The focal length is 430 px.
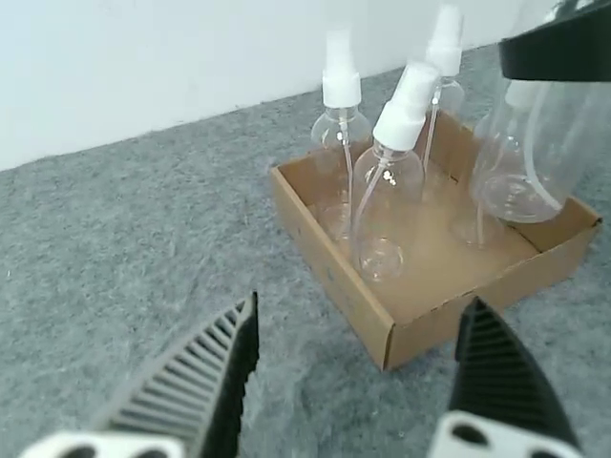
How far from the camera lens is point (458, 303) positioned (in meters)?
0.247

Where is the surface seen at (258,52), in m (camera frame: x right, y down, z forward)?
(-0.054, -0.209, 0.501)

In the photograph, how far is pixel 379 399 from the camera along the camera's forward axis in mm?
252

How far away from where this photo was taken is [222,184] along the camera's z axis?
0.410 m

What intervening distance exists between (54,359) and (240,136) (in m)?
0.273

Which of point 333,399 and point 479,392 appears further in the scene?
point 333,399

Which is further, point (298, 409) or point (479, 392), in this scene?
point (298, 409)

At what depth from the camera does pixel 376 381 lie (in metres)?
0.258

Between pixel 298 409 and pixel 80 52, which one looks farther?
pixel 80 52

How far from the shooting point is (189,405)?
0.083 m

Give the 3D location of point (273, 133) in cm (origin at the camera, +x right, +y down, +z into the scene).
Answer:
(-3.3, -10.8, 46.5)

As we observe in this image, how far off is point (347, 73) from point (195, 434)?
248 millimetres

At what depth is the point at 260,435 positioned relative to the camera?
0.248 m

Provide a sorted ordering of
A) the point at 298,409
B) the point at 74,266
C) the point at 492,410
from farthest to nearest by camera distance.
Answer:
the point at 74,266 > the point at 298,409 > the point at 492,410

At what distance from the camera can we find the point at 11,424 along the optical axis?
270 mm

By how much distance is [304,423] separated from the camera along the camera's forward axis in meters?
0.249

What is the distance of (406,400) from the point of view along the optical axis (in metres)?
0.250

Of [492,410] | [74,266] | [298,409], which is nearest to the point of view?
[492,410]

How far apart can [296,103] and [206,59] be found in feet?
0.367

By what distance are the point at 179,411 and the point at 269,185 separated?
0.330 m

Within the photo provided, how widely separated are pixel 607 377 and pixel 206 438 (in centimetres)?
26.1

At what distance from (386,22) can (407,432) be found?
1.494ft

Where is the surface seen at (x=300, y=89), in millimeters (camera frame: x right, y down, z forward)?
(-5, -183, 548)
